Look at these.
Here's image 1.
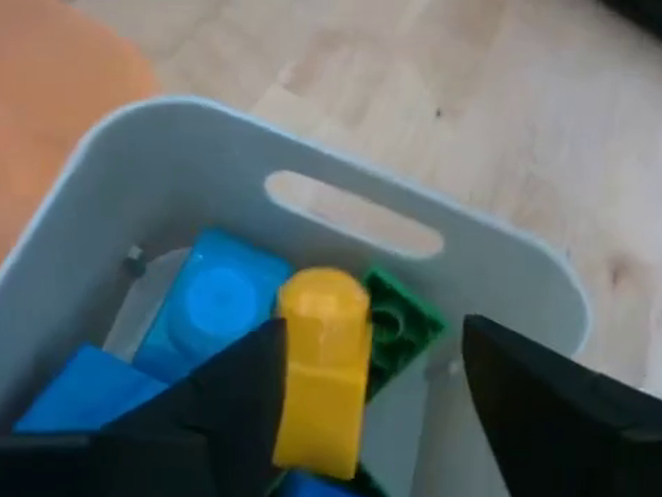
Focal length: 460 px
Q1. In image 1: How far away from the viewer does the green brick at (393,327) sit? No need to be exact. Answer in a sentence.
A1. Looking through the camera, the green brick at (393,327) is about 0.15 m away.

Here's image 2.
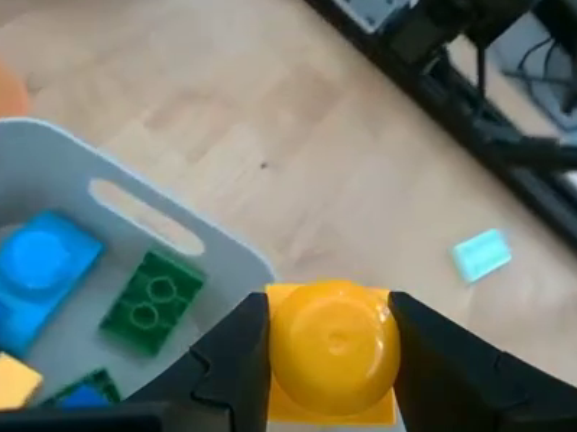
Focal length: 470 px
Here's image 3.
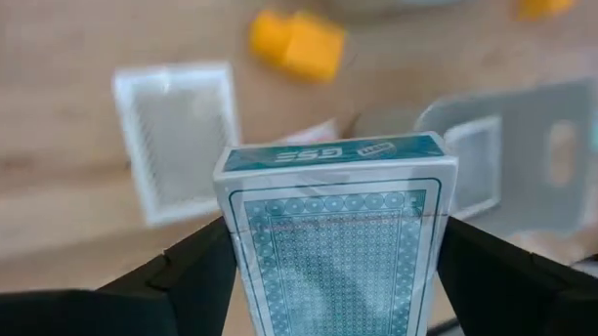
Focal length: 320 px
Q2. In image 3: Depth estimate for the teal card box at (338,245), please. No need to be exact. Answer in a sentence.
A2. Looking through the camera, the teal card box at (338,245) is about 0.09 m away.

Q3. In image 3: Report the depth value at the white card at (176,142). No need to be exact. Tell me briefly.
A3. The white card at (176,142) sits 0.19 m from the camera.

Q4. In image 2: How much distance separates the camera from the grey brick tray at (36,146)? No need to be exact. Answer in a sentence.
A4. The grey brick tray at (36,146) lies at roughly 0.19 m from the camera.

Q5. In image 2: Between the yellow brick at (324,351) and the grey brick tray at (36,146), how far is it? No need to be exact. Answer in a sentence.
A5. A straight line from the grey brick tray at (36,146) to the yellow brick at (324,351) would be 0.16 m long.

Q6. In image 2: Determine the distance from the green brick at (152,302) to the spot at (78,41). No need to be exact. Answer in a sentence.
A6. The distance of the green brick at (152,302) from the spot at (78,41) is about 0.19 m.

